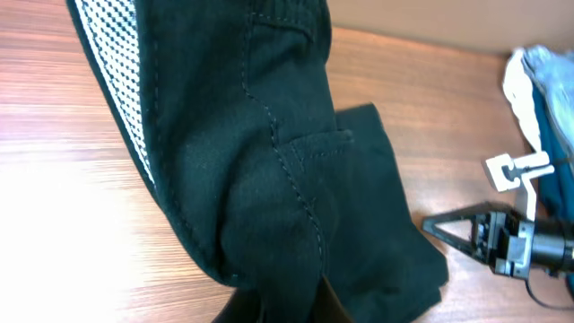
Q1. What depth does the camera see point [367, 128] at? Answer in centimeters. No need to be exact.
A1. about 43 cm

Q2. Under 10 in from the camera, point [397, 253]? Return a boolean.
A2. false

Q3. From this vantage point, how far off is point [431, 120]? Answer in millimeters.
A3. about 486 mm

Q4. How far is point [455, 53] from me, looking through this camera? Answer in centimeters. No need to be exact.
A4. about 56 cm

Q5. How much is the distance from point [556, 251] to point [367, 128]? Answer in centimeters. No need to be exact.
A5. about 26 cm

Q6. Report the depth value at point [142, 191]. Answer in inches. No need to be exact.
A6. about 13 in

